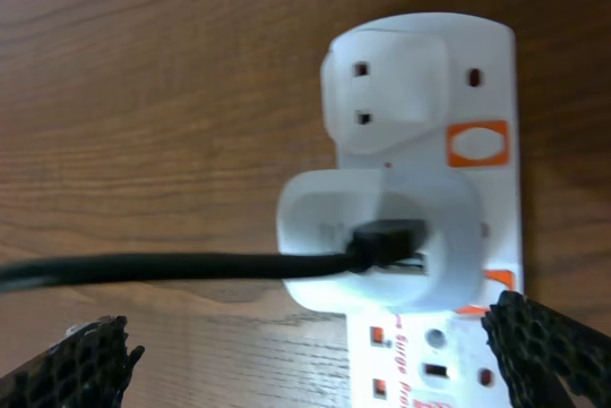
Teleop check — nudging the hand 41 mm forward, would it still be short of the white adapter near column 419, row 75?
yes
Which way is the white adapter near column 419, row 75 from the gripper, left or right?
right
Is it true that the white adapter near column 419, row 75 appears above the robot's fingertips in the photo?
yes
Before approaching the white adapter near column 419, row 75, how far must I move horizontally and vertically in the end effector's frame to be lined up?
right: 46 mm, up: 58 mm
